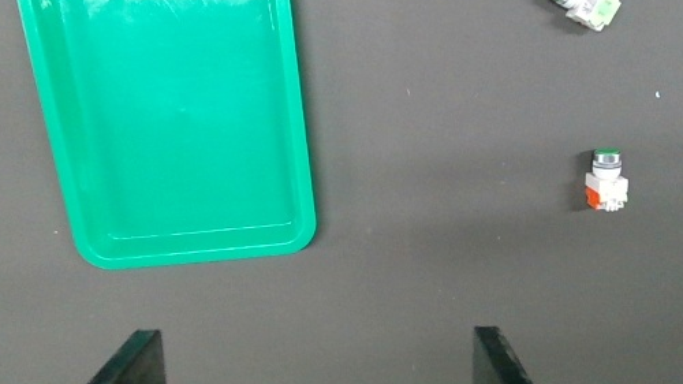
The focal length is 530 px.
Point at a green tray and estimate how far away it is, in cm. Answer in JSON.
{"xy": [160, 37], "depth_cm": 54.7}
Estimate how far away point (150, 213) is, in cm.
59.3
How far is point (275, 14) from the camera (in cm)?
52.5
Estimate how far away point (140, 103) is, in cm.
56.3
